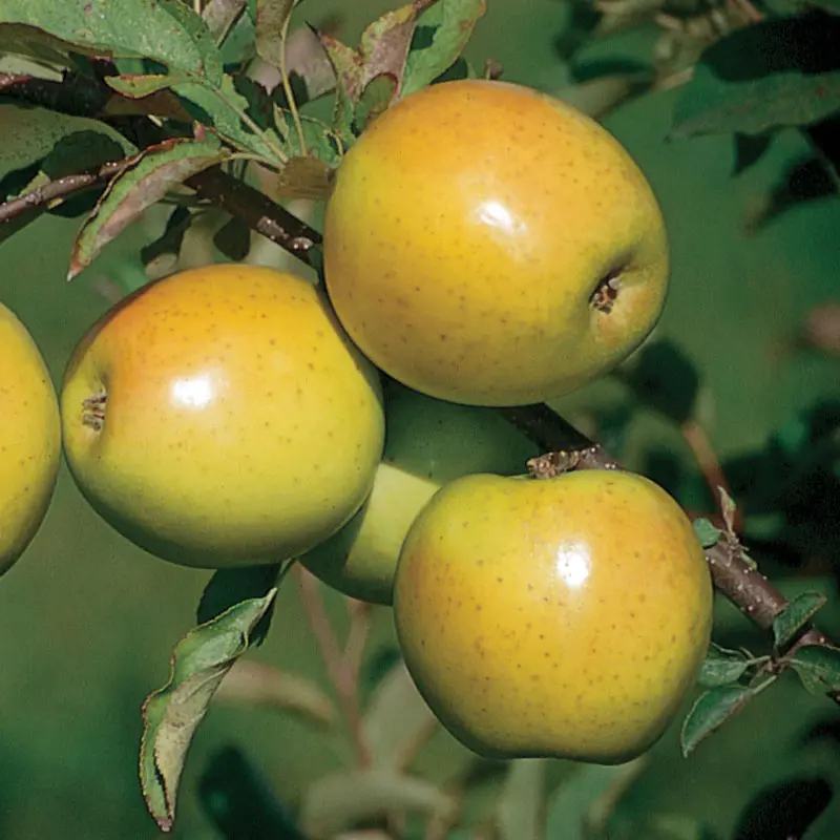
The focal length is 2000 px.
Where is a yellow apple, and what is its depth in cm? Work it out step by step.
Pixel: (494, 244)
Edges: (333, 187), (660, 307)
Span in pixels = √((660 − 333)² + (307 − 187)²) = 348 px
Real span ≈ 7.9 cm
Depth = focal length × real span / span in pixels = 2000 × 7.9 / 348 = 45.4 cm
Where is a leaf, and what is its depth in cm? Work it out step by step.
Pixel: (190, 700)
Edges: (146, 803), (272, 589)
Span in pixels = √((272 − 146)² + (803 − 589)²) = 248 px
Real span ≈ 5.7 cm
Depth = focal length × real span / span in pixels = 2000 × 5.7 / 248 = 46.0 cm
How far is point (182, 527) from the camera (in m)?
0.47
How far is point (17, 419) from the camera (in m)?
0.46
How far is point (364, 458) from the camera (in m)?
0.48
